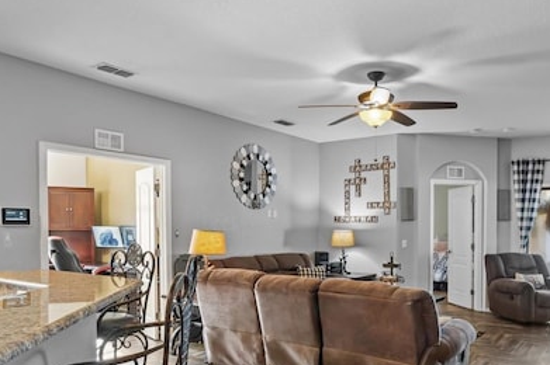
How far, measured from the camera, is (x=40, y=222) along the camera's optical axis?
421 cm

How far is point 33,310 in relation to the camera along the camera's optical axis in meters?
1.50

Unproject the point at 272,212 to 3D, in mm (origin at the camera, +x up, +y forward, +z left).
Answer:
(-476, 6906, 19)

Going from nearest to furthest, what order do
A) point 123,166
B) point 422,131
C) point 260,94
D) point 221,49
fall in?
point 221,49, point 260,94, point 422,131, point 123,166

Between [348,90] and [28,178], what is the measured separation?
3085 mm

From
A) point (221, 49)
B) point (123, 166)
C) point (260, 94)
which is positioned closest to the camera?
point (221, 49)

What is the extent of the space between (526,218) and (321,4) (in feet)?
18.2

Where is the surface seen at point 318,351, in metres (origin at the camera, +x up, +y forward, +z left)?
(-1.30, 3.30, -0.34)

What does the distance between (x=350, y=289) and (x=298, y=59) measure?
2.01m

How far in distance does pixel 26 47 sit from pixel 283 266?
3909mm

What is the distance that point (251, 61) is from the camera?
4.02m

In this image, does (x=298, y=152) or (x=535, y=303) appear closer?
(x=535, y=303)

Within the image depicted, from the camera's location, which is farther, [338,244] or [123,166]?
[123,166]

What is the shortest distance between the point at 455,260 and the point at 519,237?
1113mm

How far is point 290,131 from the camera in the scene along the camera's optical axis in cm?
700

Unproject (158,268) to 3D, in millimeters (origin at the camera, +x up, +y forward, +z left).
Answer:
(-959, 5029, 1253)

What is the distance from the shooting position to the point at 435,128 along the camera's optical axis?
641 cm

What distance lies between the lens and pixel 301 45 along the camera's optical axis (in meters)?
3.60

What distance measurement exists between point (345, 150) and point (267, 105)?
2435mm

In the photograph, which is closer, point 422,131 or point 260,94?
point 260,94

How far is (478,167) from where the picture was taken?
7033 mm

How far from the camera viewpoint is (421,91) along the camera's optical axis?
15.4 feet

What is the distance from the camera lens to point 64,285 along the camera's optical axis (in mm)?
2166
